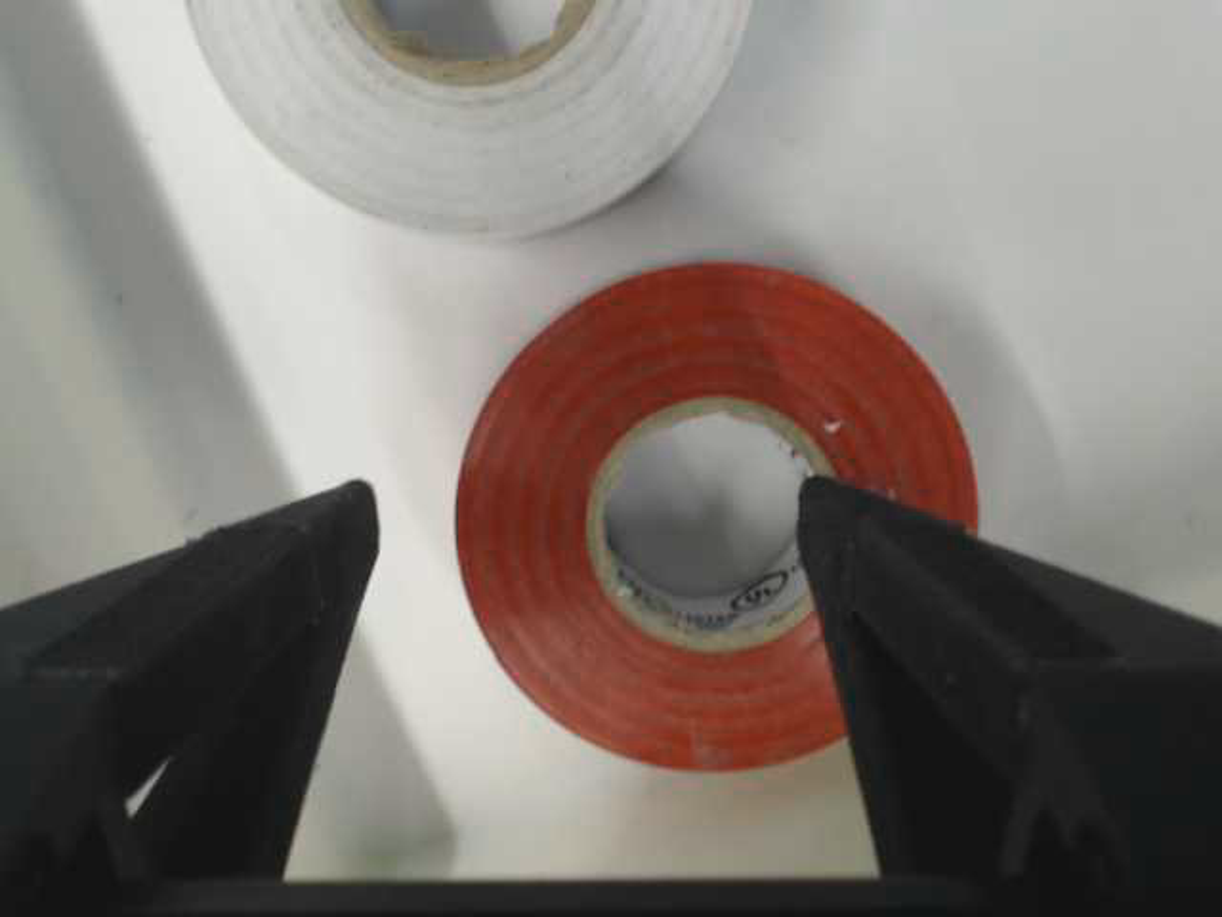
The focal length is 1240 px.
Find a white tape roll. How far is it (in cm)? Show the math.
Pixel: (527, 142)
Opposite edges: (245, 118), (697, 118)
Size in the image = 697 - 245 = 452 px
Physical size ≈ 5.9 cm
Distance = focal length · physical size / size in the image = 1240 · 5.9 / 452 = 16.2 cm
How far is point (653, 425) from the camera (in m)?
0.17
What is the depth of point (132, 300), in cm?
18.4
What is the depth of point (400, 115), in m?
0.16
